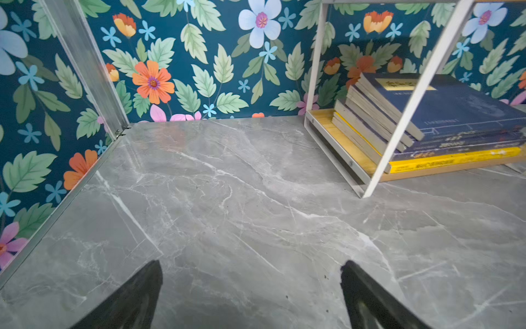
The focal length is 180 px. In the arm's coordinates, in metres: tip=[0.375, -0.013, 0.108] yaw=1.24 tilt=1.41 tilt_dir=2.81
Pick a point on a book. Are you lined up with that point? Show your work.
Book: at (455, 111)
Spot straight below the gripper: below the image
Gap right in the image: about 0.270 m
Gap up in the image: about 0.186 m
Image right, in the arm's axes = (cos(yaw), sin(yaw)) = (cos(1.24), sin(1.24)) = (0.325, 0.946)
Image up, in the arm's axes = (-sin(yaw), cos(yaw)) = (-0.946, 0.325)
Move = gap right * image right + gap up * image up = 0.270 * (0.325, 0.946) + 0.186 * (-0.946, 0.325) = (-0.088, 0.316) m
Target = tip + move = (0.375, -0.013) + (-0.088, 0.316) = (0.287, 0.303) m
Distance to move = sqrt((-0.088)^2 + 0.316^2) = 0.328 m
Lined up (within 0.02 m)? 0.328 >= 0.02, so no
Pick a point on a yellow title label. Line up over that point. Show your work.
Yellow title label: at (391, 85)
Spot straight below the gripper: below the image
Gap right in the image: about 0.210 m
Gap up in the image: about 0.237 m
Image right, in the arm's axes = (cos(yaw), sin(yaw)) = (cos(1.24), sin(1.24)) = (0.325, 0.946)
Image up, in the arm's axes = (-sin(yaw), cos(yaw)) = (-0.946, 0.325)
Move = gap right * image right + gap up * image up = 0.210 * (0.325, 0.946) + 0.237 * (-0.946, 0.325) = (-0.156, 0.276) m
Target = tip + move = (0.375, -0.013) + (-0.156, 0.276) = (0.219, 0.263) m
Distance to move = sqrt((-0.156)^2 + 0.276^2) = 0.317 m
Lined up before moving (within 0.02 m)? 0.317 >= 0.02, so no
